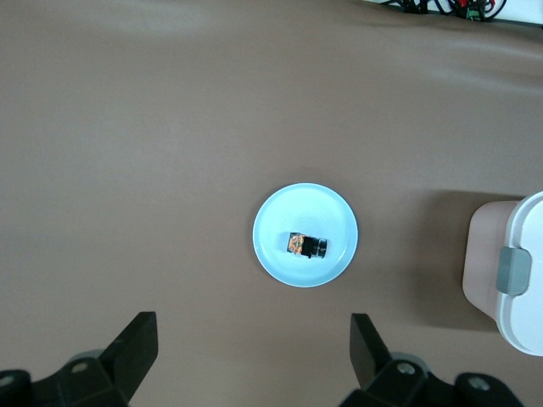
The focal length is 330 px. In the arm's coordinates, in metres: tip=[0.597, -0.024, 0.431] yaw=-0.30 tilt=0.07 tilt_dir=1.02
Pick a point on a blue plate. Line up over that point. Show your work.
Blue plate: at (310, 209)
Going straight down, the gripper lands at: (265, 236)
Gap right in the image ≈ 0.082 m
Gap up in the image ≈ 0.047 m
Image right, in the arm's axes = (cos(yaw), sin(yaw)) = (cos(-0.30), sin(-0.30)) = (0.955, -0.296)
Image up, in the arm's axes = (-sin(yaw), cos(yaw)) = (0.296, 0.955)
Move = gap right × image right + gap up × image up = 0.082 × (0.955, -0.296) + 0.047 × (0.296, 0.955) = (0.092, 0.021) m
Target = tip + move = (0.597, -0.024) + (0.092, 0.021) = (0.689, -0.003) m
Length of the move = √(0.092² + 0.021²) = 0.094 m
Lined up already (within 0.02 m)? 0.094 ≥ 0.02, so no
